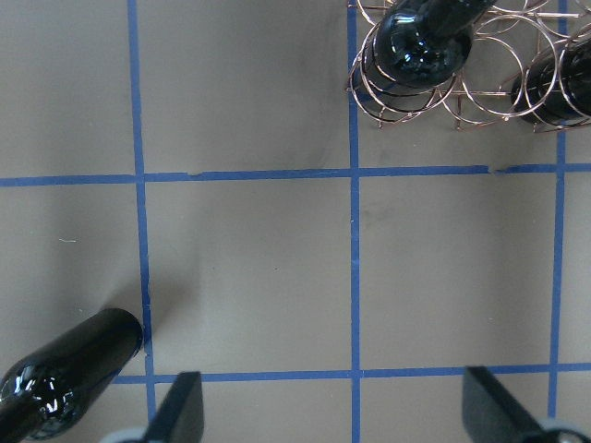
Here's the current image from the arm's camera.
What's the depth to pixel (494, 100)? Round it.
19 inches.

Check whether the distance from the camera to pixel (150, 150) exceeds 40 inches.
No.

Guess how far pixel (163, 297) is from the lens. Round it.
20 inches from the camera.

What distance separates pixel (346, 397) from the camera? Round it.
20 inches or so.

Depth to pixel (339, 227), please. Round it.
Around 19 inches.

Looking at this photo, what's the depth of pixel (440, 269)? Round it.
It's about 20 inches away.

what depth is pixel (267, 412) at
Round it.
Looks like 20 inches.

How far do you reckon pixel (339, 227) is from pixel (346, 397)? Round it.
They're about 8 inches apart.

